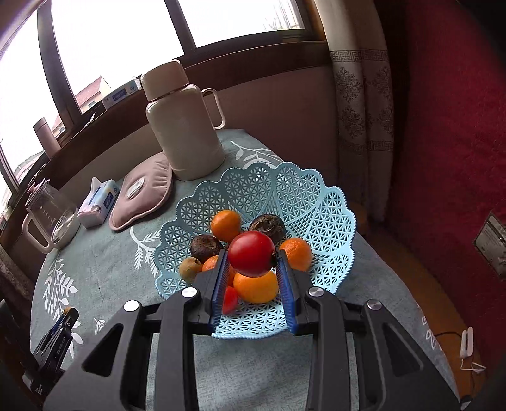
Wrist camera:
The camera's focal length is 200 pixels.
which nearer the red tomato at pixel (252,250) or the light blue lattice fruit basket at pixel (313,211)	the red tomato
